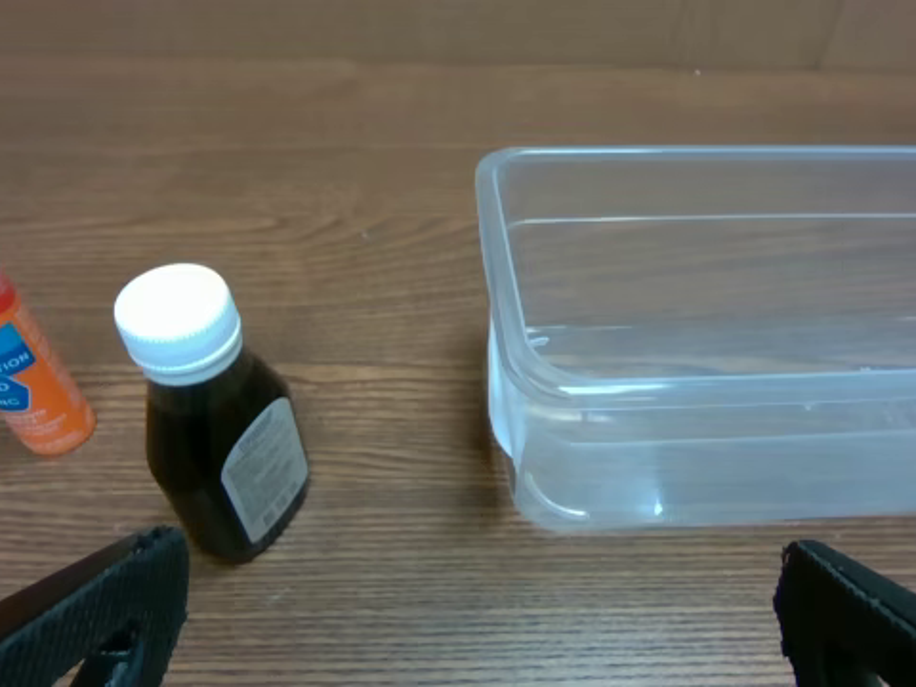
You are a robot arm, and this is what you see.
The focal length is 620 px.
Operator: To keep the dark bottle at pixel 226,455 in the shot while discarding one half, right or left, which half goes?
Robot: right
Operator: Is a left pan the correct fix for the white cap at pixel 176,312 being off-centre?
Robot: yes
